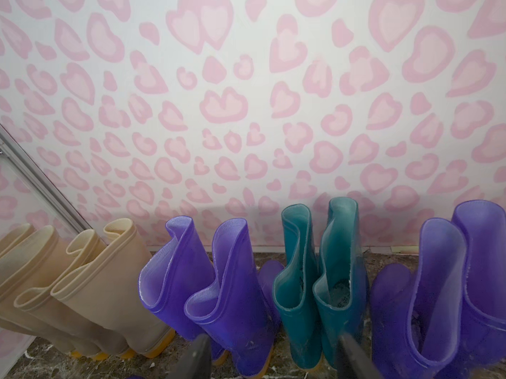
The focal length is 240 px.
Input: Do we move right or left to line up with the teal boot at x=294, y=292?
1) left 2) right
Output: 2
Input: how far do I still have to push forward to be even with the teal boot at x=294, y=292
1) 3.6 cm 2) 16.4 cm 3) 7.6 cm 4) 35.2 cm
Output: 2
Input: How far must the jaws travel forward to reach the level of the purple boot at x=177, y=274?
1) 20.9 cm 2) 10.0 cm
Output: 1
Input: What lateral offset do the fingertips have to make up to be aligned with the purple boot at x=177, y=274?
1) right: 13.8 cm 2) left: 13.8 cm
Output: 2
